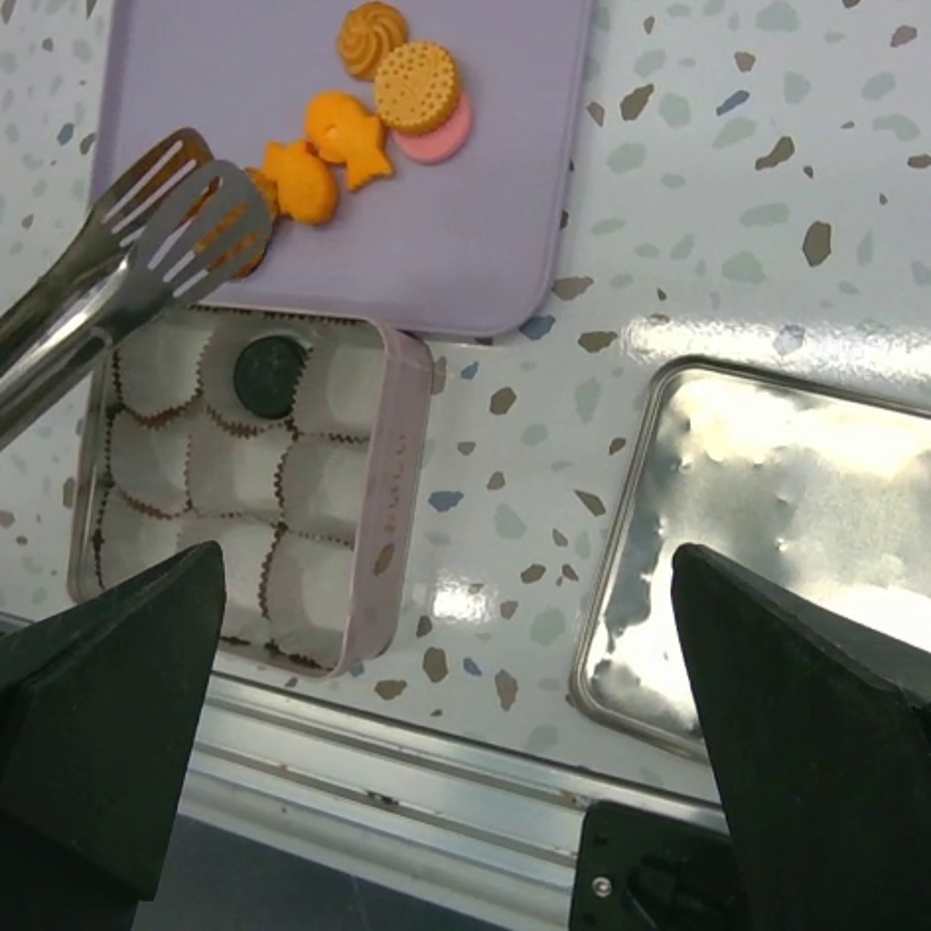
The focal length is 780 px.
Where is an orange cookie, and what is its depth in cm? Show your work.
Location: (419, 77)
Edges: (418, 42), (418, 133)
Size in pixels = 133 - 42 = 91 px
True size ≈ 4.8 cm
Distance = focal length * true size / size in pixels = 780 * 4.8 / 91 = 41.1 cm
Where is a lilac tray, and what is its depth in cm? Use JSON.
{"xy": [444, 249], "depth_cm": 41.5}
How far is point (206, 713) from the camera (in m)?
0.468
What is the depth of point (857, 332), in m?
0.349
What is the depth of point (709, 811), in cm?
36.9
